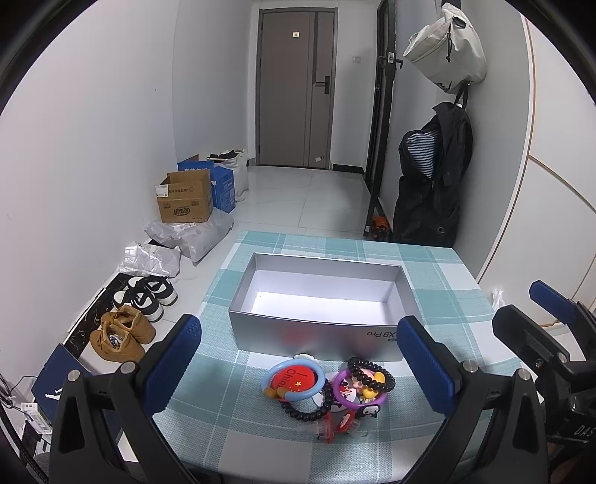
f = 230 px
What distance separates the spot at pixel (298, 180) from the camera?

6.9 ft.

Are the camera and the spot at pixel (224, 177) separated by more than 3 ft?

Yes.

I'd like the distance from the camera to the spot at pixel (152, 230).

3.3 ft.

